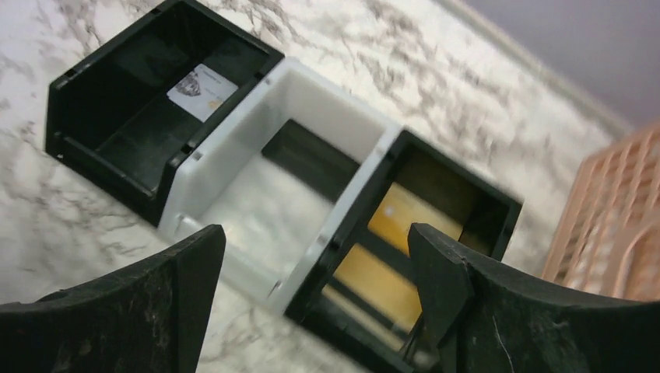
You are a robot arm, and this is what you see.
| the point at x=380, y=325 depth estimate (cm) | 29 |
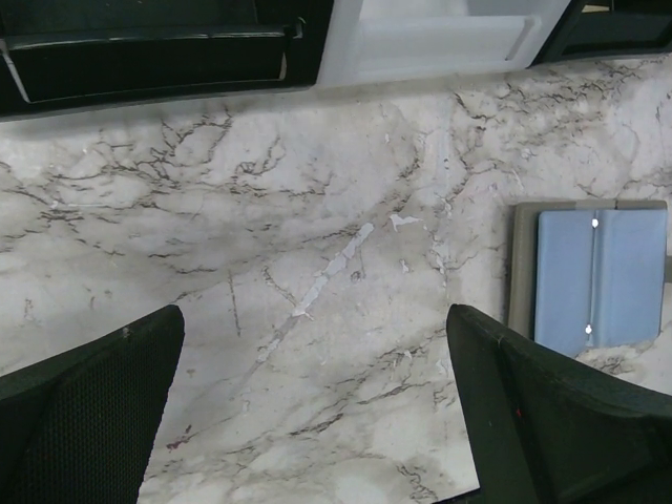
| the point at x=426, y=372 depth estimate (cm) | 27 |
